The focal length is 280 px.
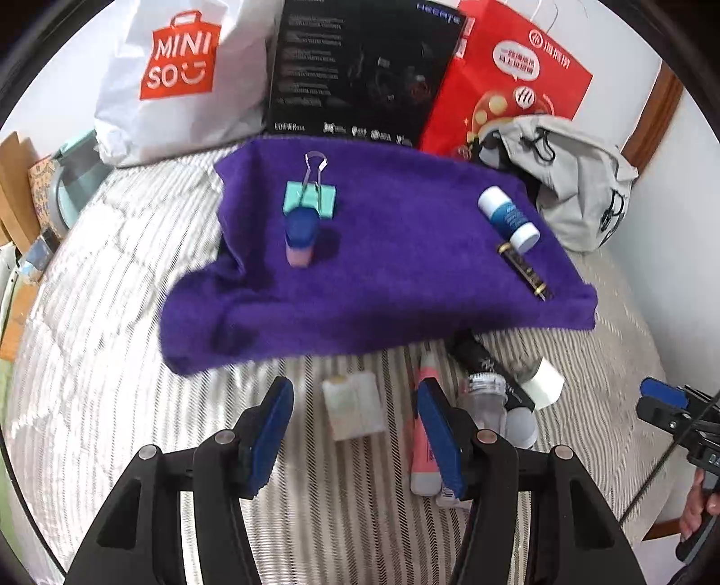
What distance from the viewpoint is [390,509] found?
123 millimetres

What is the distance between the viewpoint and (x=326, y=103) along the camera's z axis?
0.900 feet

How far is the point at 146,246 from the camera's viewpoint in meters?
0.182

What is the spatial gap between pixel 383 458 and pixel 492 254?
0.214 meters

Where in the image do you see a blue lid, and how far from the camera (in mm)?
[300,239], 165 mm

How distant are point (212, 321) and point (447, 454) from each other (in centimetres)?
11.6

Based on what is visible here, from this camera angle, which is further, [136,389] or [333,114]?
[333,114]

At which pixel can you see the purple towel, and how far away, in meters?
(396,270), 0.208 meters

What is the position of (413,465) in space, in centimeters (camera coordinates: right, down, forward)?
(3.2, 8.6, 13.5)

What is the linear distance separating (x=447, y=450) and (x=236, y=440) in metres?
0.064

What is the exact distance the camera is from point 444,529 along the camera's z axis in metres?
0.118

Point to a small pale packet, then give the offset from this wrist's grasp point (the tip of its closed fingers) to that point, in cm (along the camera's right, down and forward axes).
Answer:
(356, 407), offset (0.0, 1.1, -0.4)

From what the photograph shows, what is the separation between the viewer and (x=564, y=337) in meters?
0.219

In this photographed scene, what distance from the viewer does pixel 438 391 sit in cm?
10.0

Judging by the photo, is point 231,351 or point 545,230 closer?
point 231,351

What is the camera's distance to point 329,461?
13.4 centimetres

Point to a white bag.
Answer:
[180,77]

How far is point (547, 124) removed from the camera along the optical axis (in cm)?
21.5

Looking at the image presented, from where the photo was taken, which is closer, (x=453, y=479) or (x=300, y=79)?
(x=453, y=479)

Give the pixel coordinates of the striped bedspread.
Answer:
[113, 315]

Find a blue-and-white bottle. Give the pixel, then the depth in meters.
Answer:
(509, 218), 0.247 meters

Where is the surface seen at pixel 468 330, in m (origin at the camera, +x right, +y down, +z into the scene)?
(0.080, 0.013, 0.183)

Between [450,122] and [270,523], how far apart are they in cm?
44.0
